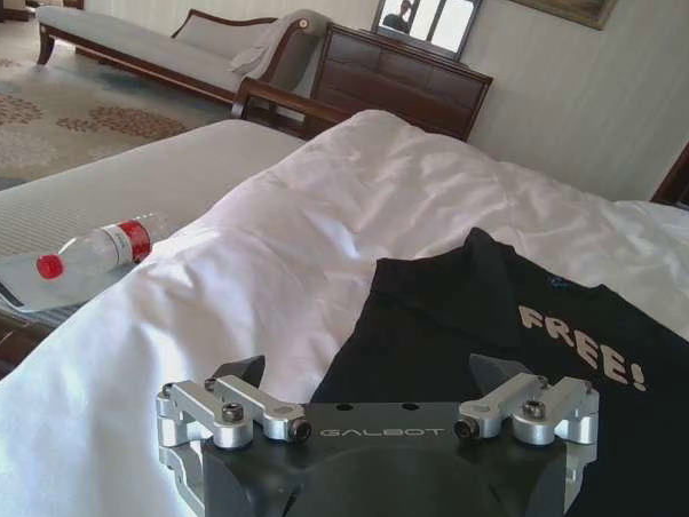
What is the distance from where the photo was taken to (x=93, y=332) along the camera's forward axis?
1.019 ft

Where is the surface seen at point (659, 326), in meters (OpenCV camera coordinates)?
(0.487, 0.105, 0.692)

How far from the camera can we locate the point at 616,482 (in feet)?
1.252

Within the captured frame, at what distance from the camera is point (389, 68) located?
10.029 ft

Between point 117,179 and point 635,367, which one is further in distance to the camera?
point 117,179

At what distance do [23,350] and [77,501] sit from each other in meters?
0.172

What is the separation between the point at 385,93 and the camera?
3125 millimetres

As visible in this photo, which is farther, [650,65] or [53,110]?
[650,65]

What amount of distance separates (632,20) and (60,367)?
3.969 m

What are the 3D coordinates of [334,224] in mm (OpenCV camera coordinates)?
(-13, -46, 620)

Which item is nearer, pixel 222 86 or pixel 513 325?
pixel 513 325

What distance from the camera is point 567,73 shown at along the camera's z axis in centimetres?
331.7

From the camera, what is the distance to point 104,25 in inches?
124.95

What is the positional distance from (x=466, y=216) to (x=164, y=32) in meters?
3.762

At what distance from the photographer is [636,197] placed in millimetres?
3557

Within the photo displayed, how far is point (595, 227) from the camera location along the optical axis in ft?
3.833

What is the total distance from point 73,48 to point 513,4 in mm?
3481

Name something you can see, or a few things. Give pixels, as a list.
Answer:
- water bottle (96,247)
